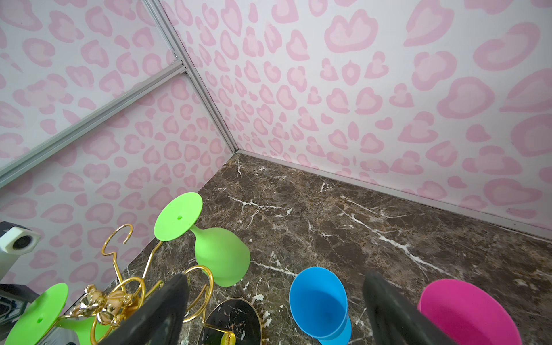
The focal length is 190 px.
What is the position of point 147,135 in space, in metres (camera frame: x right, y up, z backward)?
(-0.460, 0.129, -0.698)

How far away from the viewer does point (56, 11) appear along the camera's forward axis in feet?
1.600

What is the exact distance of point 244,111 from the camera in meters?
0.737

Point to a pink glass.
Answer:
(466,310)

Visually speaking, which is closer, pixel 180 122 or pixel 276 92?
pixel 276 92

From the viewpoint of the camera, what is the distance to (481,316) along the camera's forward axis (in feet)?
0.774

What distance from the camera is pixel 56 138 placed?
513 millimetres

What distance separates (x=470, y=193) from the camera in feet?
1.409

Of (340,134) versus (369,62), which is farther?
(340,134)

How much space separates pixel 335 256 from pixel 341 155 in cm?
27.5

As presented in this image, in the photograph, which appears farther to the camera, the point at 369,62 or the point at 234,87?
the point at 234,87

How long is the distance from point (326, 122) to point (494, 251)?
429 mm

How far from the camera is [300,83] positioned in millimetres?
510

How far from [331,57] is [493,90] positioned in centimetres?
27.4

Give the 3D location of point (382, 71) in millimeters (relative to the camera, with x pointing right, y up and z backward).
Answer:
(213, 188, -380)

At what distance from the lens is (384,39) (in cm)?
34.7

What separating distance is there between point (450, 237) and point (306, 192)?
353mm

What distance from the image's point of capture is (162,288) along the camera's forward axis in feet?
0.253
